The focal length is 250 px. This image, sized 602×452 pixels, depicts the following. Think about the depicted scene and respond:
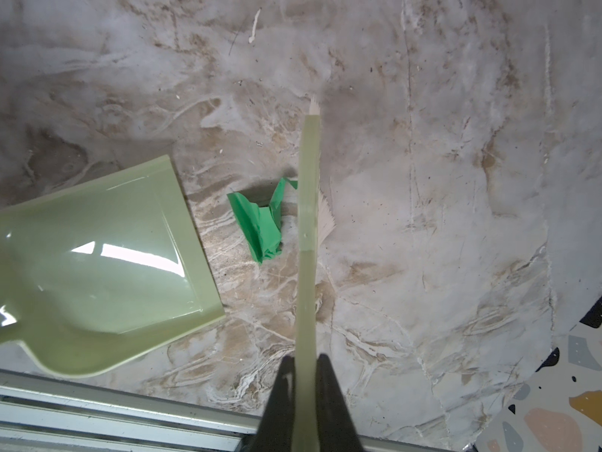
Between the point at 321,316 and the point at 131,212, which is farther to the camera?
the point at 321,316

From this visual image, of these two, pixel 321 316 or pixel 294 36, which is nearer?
pixel 294 36

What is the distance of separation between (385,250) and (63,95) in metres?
0.26

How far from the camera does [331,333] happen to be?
260mm

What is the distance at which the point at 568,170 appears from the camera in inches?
9.50

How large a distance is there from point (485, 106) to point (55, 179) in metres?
0.33

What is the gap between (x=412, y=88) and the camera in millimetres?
191

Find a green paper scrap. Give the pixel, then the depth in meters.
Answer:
(262, 223), 0.203 meters

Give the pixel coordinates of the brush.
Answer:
(309, 235)

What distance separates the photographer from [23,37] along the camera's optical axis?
14.6 centimetres

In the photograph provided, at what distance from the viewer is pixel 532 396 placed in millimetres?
394

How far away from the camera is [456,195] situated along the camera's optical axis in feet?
0.75

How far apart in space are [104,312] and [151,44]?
0.599 ft

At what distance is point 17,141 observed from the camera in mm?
162

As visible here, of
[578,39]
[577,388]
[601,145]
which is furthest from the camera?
[577,388]

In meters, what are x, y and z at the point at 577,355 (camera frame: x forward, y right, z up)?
(0.367, 0.408, -0.177)

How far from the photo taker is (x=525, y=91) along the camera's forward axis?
0.21 m

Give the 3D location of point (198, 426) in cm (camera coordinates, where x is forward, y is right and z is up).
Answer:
(27.6, -11.0, -20.2)

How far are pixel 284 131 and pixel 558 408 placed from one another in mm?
532
